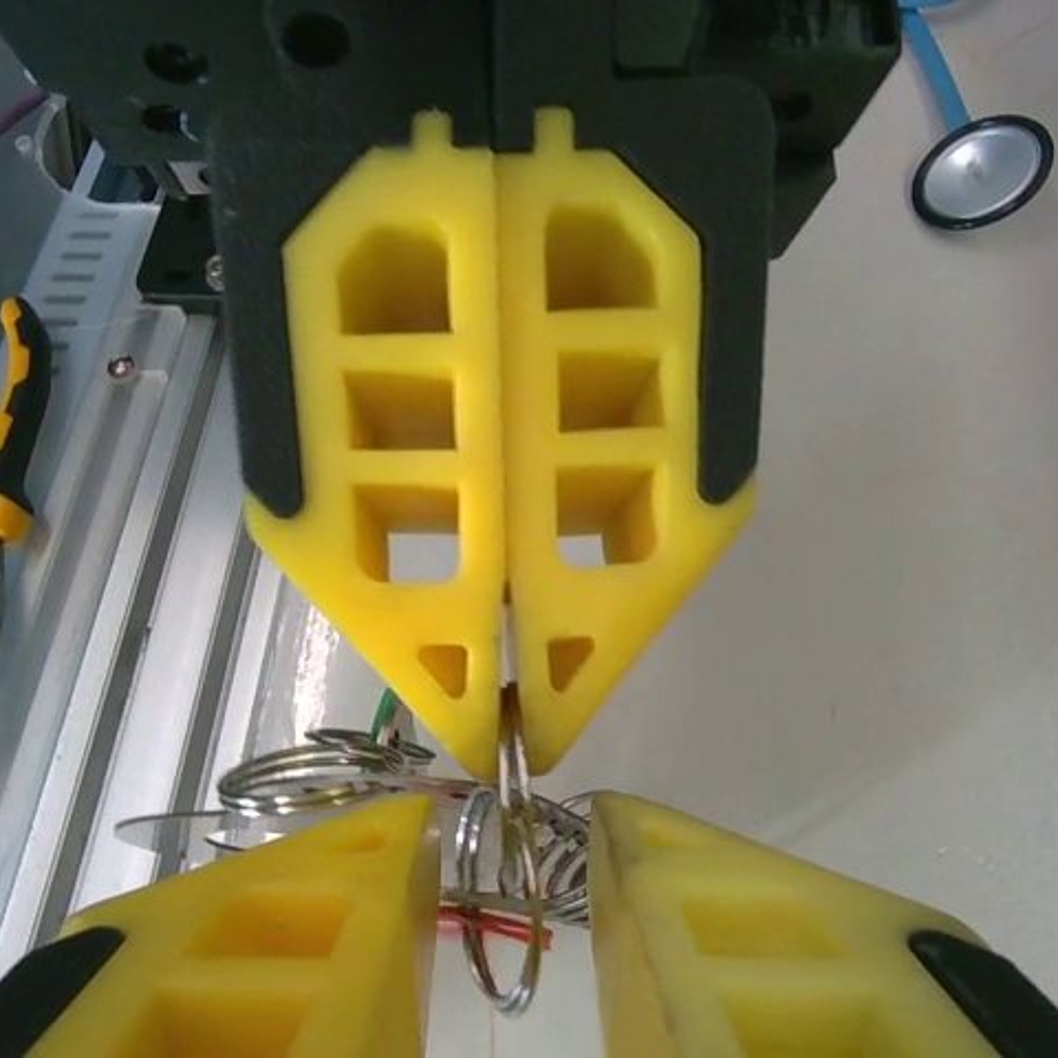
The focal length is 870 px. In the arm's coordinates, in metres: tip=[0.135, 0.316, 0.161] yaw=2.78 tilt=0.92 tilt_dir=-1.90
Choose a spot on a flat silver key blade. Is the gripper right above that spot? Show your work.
Flat silver key blade: pixel (181, 829)
Spot straight below the gripper: (530, 902)
Error right in the picture ≈ -0.098 m
Error up in the picture ≈ 0.018 m
Picture right, in the arm's axes = (cos(yaw), sin(yaw)) = (cos(2.78), sin(2.78)) = (-0.935, 0.354)
Picture up, in the arm's axes = (-sin(yaw), cos(yaw)) = (-0.354, -0.935)
Move = error right · picture right + error up · picture up = -0.098 · (-0.935, 0.354) + 0.018 · (-0.354, -0.935) = (0.085, -0.052) m
New position = tip + move = (0.135, 0.316) + (0.085, -0.052) = (0.220, 0.264) m
Length of the move = √(0.085² + (-0.052)²) = 0.100 m
Lined up (within 0.02 m)? 0.100 ≥ 0.02, so no
